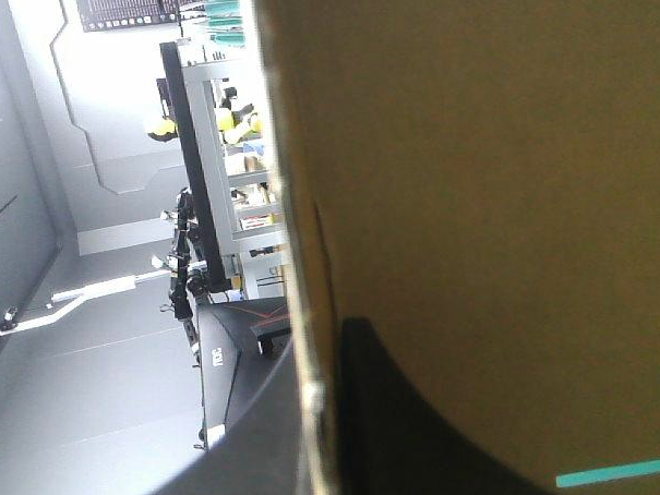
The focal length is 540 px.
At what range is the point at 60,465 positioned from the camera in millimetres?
2412

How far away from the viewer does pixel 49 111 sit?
11.650 ft

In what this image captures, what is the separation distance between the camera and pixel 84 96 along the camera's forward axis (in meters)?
3.589

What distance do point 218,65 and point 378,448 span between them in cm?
138.8

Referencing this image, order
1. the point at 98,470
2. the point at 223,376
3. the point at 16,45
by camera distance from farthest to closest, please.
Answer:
the point at 16,45
the point at 98,470
the point at 223,376

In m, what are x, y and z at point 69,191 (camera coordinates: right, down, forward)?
(-1.757, -0.382, 3.653)

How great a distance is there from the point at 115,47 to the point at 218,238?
2838 mm

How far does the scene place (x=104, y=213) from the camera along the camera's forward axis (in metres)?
3.721

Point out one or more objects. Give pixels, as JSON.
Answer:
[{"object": "box", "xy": [478, 178]}]

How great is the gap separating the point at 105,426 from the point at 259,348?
5.892 ft

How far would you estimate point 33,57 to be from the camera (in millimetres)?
3494

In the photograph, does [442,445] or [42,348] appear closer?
[442,445]

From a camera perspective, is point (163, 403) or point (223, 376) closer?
point (223, 376)

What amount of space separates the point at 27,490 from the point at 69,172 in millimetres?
2070

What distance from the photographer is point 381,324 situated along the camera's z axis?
13.7cm

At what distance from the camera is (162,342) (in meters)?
3.087

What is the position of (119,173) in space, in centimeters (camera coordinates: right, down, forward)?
(-144.3, -50.8, 369.8)

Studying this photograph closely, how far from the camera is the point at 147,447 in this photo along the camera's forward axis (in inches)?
97.55
